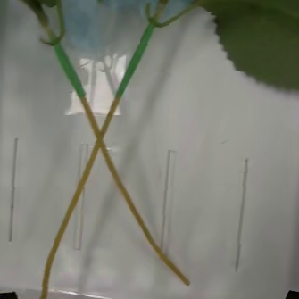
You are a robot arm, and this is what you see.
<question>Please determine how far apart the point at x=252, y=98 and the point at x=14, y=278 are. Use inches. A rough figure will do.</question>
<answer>8 in</answer>
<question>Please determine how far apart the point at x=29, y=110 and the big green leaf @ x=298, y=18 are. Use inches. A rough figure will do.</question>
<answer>7 in</answer>
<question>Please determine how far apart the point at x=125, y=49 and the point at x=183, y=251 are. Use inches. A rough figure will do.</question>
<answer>6 in</answer>
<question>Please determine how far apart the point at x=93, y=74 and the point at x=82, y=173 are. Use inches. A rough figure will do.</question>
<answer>3 in</answer>
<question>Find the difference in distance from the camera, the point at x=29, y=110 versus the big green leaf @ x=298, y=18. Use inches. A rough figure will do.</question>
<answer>2 in</answer>
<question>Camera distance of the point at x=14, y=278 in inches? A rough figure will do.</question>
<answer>10 in</answer>
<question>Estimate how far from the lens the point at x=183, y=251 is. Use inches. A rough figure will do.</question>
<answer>10 in</answer>
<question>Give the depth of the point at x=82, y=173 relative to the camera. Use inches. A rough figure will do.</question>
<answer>10 in</answer>
